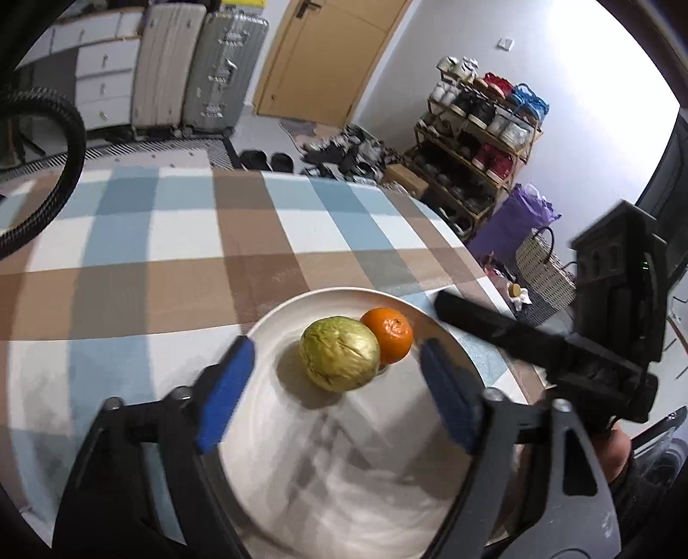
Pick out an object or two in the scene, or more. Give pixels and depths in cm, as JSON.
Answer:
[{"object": "white plate", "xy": [275, 318], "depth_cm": 17.3}, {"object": "green fruit", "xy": [340, 359], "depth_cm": 14.6}, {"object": "orange", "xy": [387, 340], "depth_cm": 18.7}]

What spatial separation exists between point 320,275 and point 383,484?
19.5 cm

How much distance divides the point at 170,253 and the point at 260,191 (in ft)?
0.498

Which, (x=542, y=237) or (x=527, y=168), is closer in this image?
(x=542, y=237)

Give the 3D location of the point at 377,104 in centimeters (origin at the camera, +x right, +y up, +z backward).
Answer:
(43.7, 180.6, -245.5)

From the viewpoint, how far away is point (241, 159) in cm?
119.8

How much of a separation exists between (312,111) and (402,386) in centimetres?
276.4

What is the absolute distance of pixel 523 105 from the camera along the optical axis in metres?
1.007

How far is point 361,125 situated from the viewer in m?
2.702

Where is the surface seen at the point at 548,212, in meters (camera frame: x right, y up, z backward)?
(1.153, 0.314, -1.081)

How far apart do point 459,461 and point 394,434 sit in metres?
0.070

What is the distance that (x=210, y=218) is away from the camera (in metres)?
0.251

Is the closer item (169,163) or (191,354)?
(191,354)

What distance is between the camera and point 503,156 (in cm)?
126.2

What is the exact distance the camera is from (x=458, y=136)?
1.491 m

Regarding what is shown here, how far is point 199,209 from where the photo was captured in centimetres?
25.2

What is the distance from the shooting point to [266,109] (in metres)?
2.075

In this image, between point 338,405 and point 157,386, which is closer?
point 157,386
